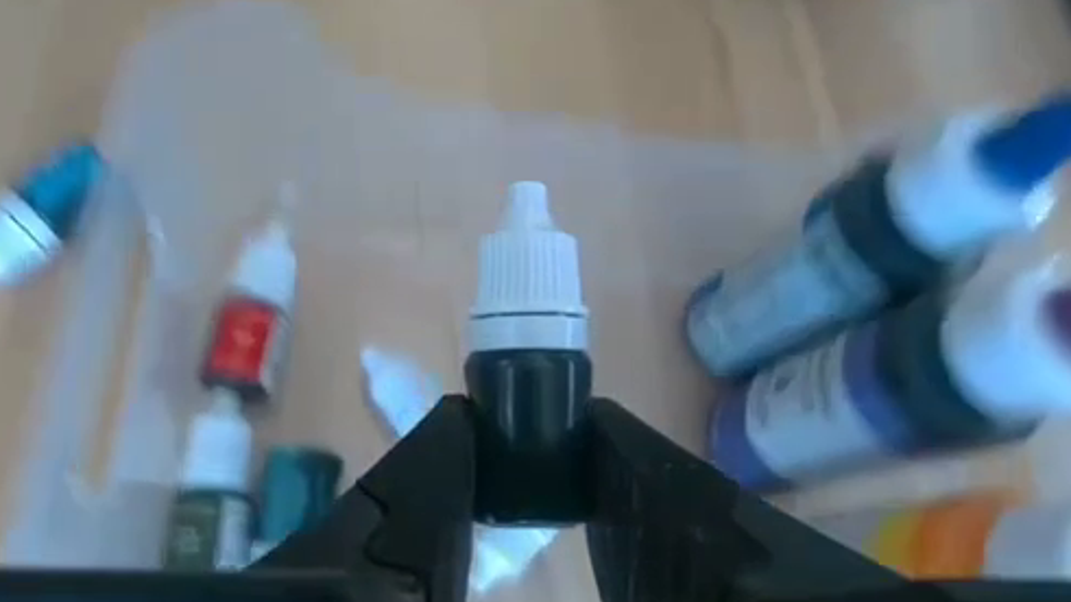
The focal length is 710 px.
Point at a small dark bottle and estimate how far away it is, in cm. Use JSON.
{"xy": [531, 363], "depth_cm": 9.5}
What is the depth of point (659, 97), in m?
0.261
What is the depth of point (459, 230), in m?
0.224
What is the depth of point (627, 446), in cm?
8.8
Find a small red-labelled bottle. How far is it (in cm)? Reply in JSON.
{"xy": [249, 341], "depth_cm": 18.3}
